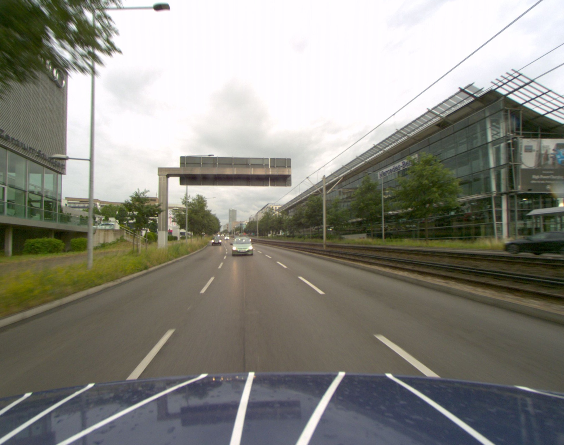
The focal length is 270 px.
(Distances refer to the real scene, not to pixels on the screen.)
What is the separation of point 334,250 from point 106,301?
20.4m

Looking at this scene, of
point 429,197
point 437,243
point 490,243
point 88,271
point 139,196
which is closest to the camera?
point 88,271

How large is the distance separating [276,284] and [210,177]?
16855 mm

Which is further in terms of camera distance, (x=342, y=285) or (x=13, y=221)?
(x=13, y=221)

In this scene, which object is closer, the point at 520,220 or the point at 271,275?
the point at 271,275

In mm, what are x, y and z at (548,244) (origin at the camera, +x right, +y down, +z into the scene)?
(14615, 1309, 16667)

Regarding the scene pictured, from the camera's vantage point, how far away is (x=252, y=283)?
9.09m

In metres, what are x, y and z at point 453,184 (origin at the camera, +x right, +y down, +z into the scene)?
(19.44, -4.27, 33.71)

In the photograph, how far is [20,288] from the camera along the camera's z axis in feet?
19.6

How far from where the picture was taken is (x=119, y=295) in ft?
25.0

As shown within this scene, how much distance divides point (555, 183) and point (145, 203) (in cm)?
5162

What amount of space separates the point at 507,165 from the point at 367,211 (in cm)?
1775

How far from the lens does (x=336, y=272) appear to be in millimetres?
11151

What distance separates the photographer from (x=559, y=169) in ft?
136

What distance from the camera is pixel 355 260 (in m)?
16.0

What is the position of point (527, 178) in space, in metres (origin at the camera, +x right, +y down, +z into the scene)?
(32.51, -5.73, 40.53)

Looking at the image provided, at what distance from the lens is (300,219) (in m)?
78.5

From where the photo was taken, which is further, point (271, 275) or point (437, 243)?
point (437, 243)

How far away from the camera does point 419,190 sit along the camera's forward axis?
34.8m

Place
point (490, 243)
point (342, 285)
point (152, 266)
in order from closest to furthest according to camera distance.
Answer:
point (342, 285) → point (152, 266) → point (490, 243)

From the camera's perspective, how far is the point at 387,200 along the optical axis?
46237mm

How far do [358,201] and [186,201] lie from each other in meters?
27.5

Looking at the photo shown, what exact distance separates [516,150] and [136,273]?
50051 mm
